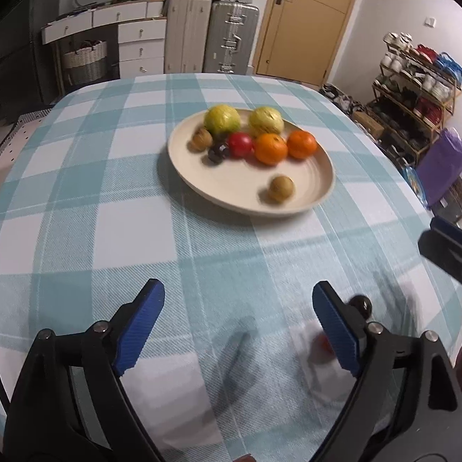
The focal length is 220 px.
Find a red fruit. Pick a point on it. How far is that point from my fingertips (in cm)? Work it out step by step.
Where the fingertips would meet: at (238, 279), depth ≈ 13.1 cm
Red fruit: at (241, 145), depth ≈ 24.2 cm
Forward = object depth − fingertip depth = 24.2 − 13.1 = 11.1 cm
Right of the fingertips ≈ 0.3 cm
Down from the fingertips ≈ -12.4 cm
Total distance = √(forward² + right² + down²) = √(11.1² + 0.3² + (-12.4)²) = 16.6 cm
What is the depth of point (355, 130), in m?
0.414
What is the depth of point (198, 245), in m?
0.187
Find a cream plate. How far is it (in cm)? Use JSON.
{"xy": [237, 183], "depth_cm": 23.5}
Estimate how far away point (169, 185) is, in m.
0.221
